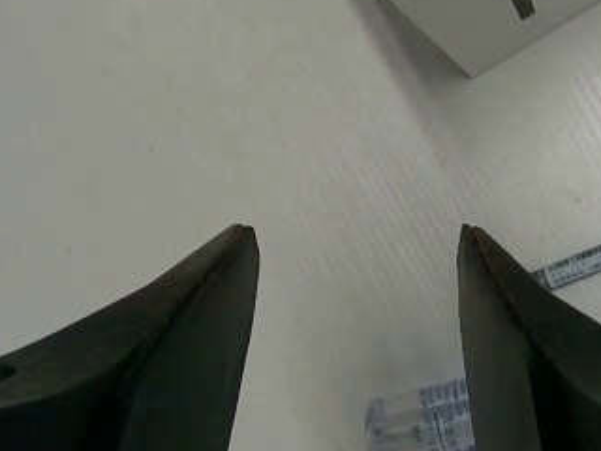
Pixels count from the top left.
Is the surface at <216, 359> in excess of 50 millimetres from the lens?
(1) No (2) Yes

(2) Yes

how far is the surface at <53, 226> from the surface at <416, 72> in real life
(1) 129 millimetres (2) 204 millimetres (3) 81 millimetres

(2) 204 millimetres

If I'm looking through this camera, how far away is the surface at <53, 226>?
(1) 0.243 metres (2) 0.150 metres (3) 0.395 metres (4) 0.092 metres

(3) 0.395 metres

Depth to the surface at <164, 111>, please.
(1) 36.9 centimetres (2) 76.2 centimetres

(1) 36.9 centimetres

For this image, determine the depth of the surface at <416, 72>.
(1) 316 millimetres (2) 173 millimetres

(1) 316 millimetres

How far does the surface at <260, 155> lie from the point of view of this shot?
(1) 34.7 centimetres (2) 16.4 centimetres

(1) 34.7 centimetres

